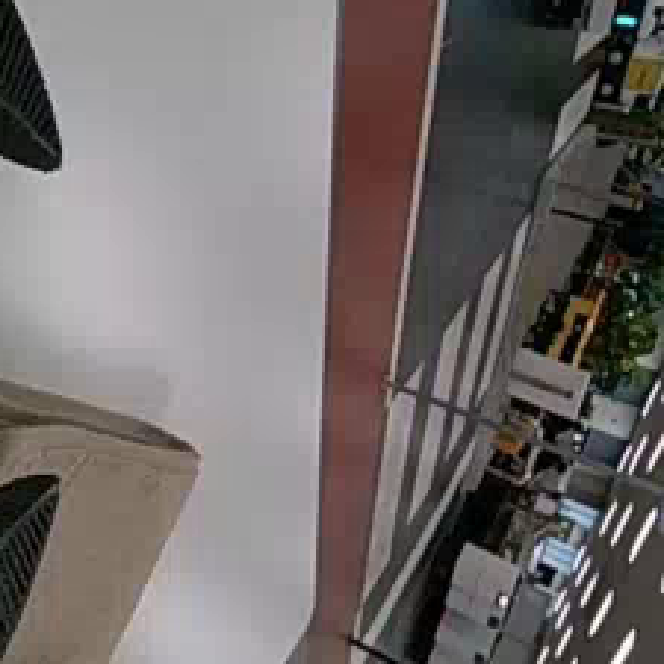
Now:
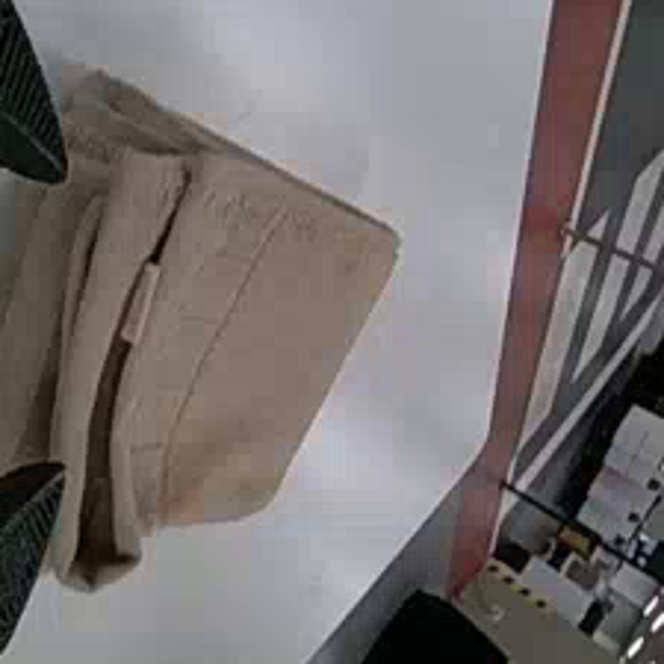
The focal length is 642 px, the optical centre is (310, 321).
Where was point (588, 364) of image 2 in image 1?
[421, 505]
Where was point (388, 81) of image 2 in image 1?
[187, 317]
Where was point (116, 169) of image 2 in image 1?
out of view
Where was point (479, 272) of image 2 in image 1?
[289, 457]
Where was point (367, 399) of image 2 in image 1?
[186, 594]
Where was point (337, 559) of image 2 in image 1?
out of view
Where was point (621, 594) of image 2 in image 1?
out of view
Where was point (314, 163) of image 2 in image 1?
[121, 392]
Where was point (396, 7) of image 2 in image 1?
[191, 261]
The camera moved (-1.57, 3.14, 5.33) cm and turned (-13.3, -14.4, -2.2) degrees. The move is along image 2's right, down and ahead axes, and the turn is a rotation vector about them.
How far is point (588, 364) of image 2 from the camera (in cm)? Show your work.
In image 1: (421, 505)
Lens distortion: small
With the camera's turn undone = (421, 505) rotated by (13.3, 14.4, 2.2) degrees = (586, 366)
Shift in x = 586 − 588 = -2 px, too small to triangulate
Estimated depth ≈ 544.1 cm
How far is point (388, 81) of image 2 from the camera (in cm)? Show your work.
In image 1: (187, 317)
Lens distortion: small
With the camera's turn undone = (187, 317) rotated by (13.3, 14.4, 2.2) degrees = (353, 164)
Shift in y = 164 − 81 = 83 px
Pixels from centre = 164 − 321 = -157 px
Depth = (focal length × move down − pixels from centre × move ahead) / shift = (642 × 3.14 − (-157) × 5.33) / 83 = (2015.88 − (-836.81)) / 83 = 2852.69 / 83 = 34.4 cm
